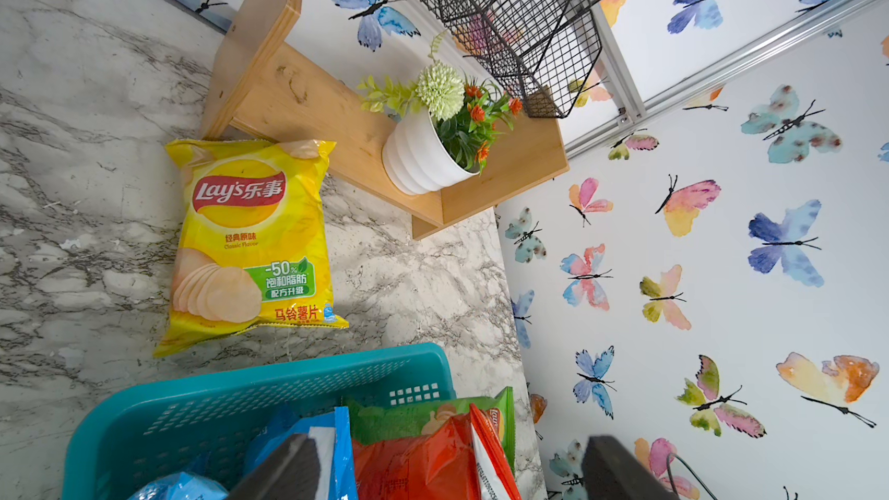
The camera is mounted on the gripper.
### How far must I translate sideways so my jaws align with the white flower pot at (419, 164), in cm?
4.2 centimeters left

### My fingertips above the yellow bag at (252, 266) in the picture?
no

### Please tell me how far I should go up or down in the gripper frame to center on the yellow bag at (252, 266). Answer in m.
0.068 meters down

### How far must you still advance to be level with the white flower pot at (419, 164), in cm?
about 42.2 centimeters

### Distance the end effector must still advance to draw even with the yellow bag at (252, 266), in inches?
about 8.6 inches

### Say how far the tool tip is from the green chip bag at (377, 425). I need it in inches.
about 13.2 inches

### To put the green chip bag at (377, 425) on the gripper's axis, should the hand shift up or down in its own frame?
down

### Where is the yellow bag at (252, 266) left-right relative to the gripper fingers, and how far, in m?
0.181 meters left

